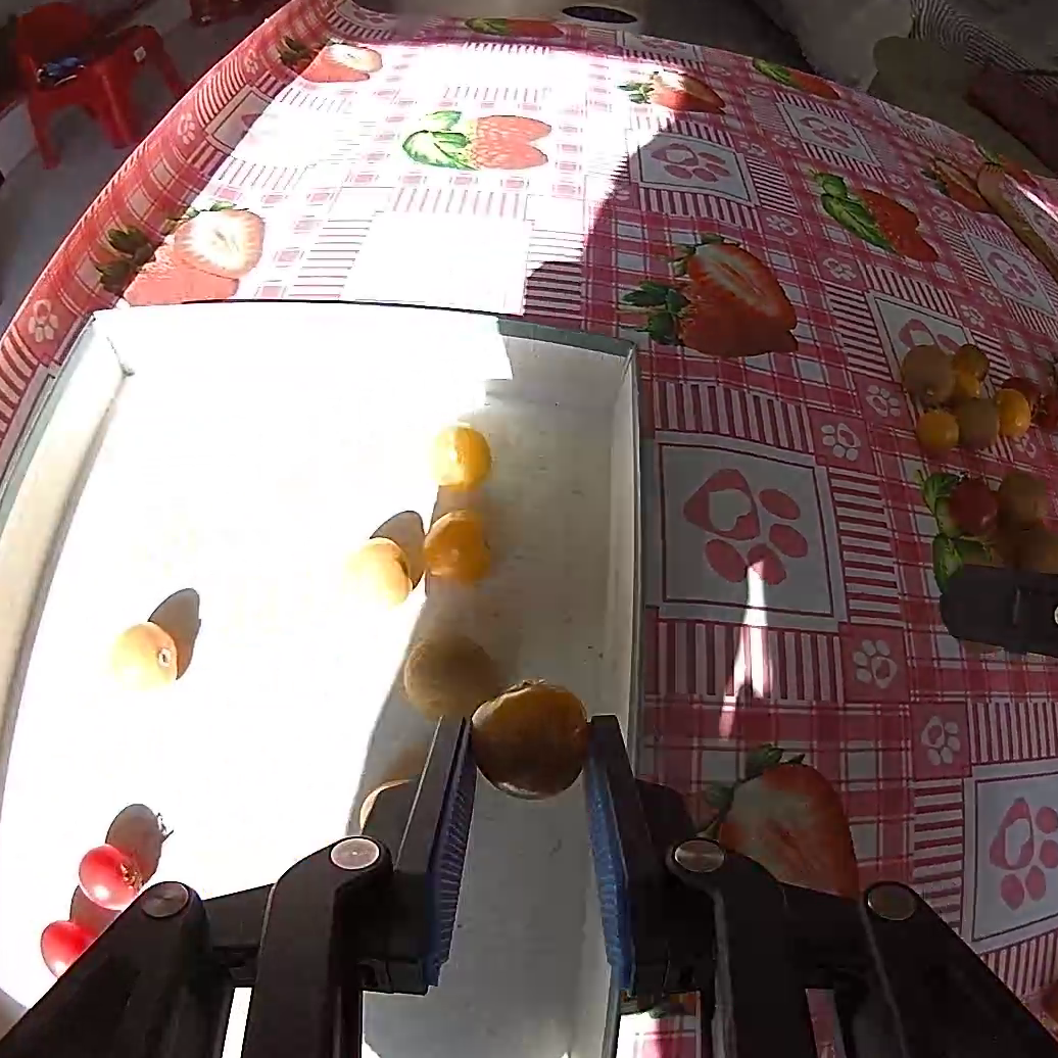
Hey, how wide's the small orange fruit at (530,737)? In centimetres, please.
2.2
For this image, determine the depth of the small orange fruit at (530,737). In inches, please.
4.5
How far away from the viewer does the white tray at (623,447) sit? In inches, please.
7.7
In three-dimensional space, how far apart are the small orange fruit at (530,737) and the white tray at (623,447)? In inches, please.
4.3
